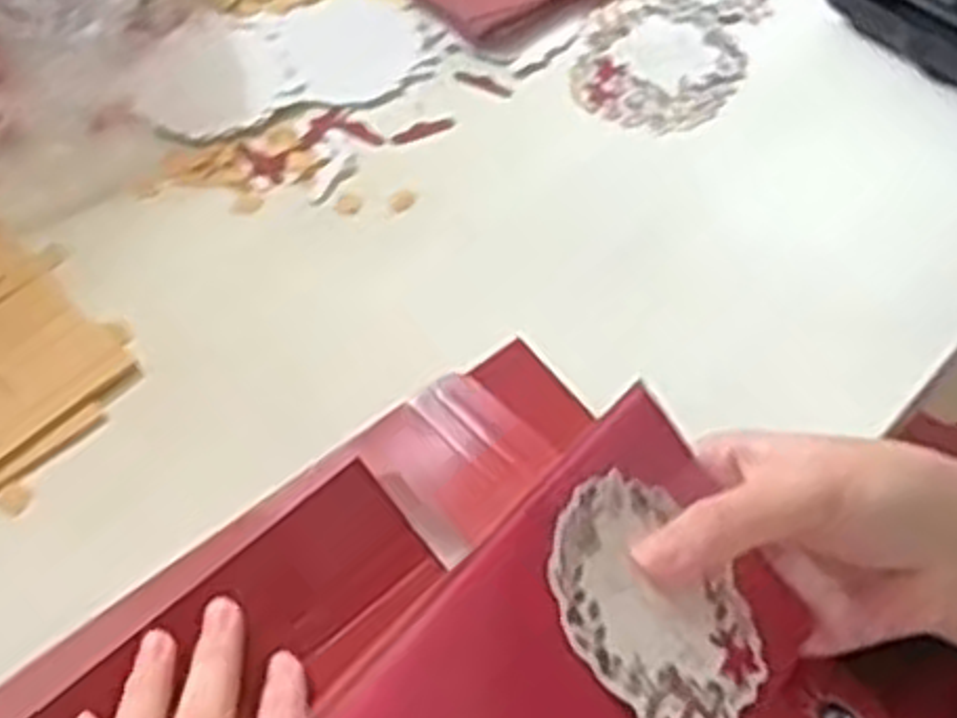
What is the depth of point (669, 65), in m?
0.600
